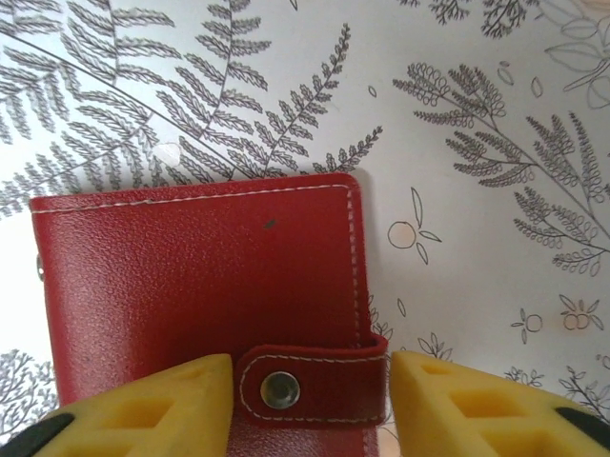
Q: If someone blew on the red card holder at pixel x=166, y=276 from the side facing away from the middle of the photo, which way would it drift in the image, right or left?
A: Right.
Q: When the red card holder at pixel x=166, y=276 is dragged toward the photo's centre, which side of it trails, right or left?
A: Left.
